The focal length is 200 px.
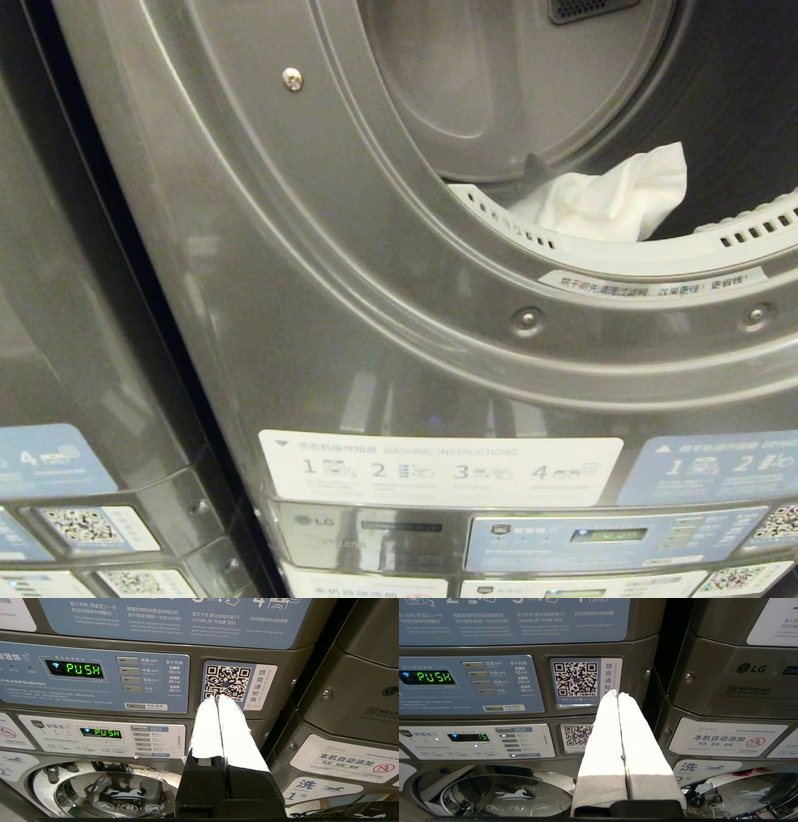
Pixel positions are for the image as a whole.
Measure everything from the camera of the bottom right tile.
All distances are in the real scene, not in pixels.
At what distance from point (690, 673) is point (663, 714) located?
0.11 meters

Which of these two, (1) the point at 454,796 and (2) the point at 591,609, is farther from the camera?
(1) the point at 454,796

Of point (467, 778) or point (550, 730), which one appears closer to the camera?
point (550, 730)

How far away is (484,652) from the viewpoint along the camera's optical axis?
10.16 inches

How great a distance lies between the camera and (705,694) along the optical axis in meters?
0.33

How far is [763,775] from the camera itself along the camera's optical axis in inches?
21.56

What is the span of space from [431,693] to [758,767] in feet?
2.33

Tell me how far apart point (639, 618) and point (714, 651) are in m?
0.12

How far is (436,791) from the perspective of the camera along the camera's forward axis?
579 millimetres

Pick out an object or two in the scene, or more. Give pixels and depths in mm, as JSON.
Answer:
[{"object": "QR sticker", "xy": [575, 679], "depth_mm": 300}]

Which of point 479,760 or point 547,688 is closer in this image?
point 547,688

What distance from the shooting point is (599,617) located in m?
0.24

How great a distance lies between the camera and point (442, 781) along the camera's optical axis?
1.780 feet

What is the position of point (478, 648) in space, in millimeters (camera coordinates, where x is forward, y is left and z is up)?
(254, 149, 78)

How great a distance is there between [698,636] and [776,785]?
581 millimetres

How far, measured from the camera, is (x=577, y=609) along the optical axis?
9.01 inches

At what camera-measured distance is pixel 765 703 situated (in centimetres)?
33.0

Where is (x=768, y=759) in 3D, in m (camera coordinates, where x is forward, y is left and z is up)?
(0.446, -0.376, -0.106)
